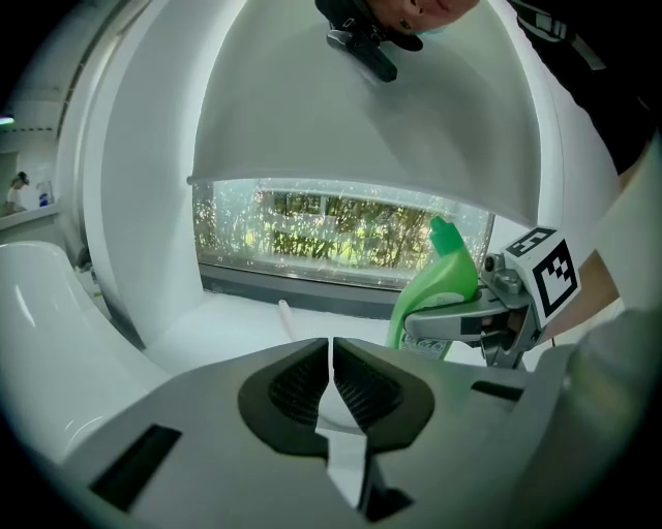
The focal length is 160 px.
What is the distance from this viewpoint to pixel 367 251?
52.2 centimetres

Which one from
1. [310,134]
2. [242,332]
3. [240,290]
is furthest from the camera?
[240,290]

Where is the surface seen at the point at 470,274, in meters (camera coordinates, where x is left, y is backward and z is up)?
(-0.134, -0.121, -0.011)

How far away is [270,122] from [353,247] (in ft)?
1.352

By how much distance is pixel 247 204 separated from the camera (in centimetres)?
51.4

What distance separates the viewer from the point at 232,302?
1.198ft

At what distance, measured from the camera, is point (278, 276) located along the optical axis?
1.504ft

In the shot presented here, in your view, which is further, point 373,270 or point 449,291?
point 373,270

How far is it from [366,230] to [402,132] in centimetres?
32.4

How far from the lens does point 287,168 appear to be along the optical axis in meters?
0.229

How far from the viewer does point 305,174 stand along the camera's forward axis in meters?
0.231

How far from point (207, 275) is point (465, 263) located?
1.832 ft

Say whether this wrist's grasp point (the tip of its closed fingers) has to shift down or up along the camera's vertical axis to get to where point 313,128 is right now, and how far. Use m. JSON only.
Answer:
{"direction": "up", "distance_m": 0.272}

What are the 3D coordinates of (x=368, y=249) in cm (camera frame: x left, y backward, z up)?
(-12.7, -52.1, 4.5)

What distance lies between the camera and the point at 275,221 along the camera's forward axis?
0.524 m

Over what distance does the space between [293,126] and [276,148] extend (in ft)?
0.152

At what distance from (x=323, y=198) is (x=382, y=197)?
190 millimetres

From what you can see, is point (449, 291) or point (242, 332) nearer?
point (449, 291)

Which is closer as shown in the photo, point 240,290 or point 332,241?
point 240,290

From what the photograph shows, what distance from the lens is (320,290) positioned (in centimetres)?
41.6

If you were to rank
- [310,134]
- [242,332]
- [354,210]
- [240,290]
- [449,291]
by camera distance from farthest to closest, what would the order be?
[354,210]
[240,290]
[242,332]
[310,134]
[449,291]

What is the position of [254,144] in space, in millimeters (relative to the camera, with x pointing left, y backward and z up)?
(132, -216, 206)

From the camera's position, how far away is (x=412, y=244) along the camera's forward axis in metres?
0.501

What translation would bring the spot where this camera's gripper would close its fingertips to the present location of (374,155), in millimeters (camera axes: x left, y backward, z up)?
(-62, -107, 226)

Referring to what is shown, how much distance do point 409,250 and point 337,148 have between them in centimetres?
41.4

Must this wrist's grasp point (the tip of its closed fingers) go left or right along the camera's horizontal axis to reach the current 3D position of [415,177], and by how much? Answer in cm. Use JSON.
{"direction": "right", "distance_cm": 13.1}

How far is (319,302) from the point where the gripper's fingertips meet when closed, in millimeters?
295
